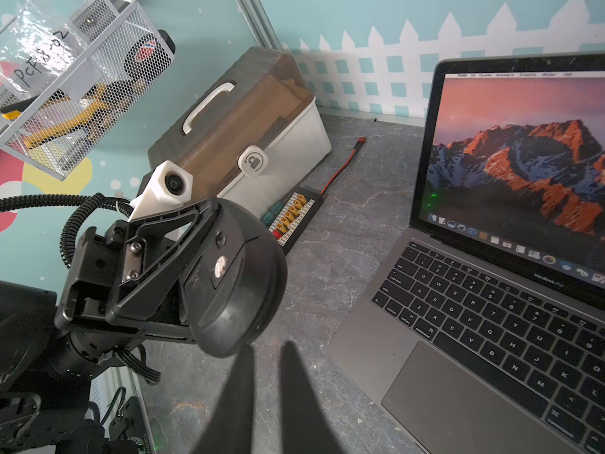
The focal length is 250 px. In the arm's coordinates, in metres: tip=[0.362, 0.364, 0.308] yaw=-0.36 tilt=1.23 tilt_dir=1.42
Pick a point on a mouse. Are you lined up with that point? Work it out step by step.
Mouse: pixel (235, 282)
Spot straight below the gripper: (394, 425)
Gap right in the image ≈ -0.008 m
Gap up in the image ≈ 0.028 m
Image right, in the arm's axes = (cos(yaw), sin(yaw)) = (cos(-0.36), sin(-0.36)) = (0.936, -0.352)
Image up, in the arm's axes = (-sin(yaw), cos(yaw)) = (0.352, 0.936)
Move = gap right × image right + gap up × image up = -0.008 × (0.936, -0.352) + 0.028 × (0.352, 0.936) = (0.002, 0.029) m
New position = tip + move = (0.362, 0.364) + (0.002, 0.029) = (0.364, 0.393) m
Distance to move = √(0.002² + 0.029²) = 0.029 m
Lined up (within 0.02 m)? 0.029 ≥ 0.02, so no
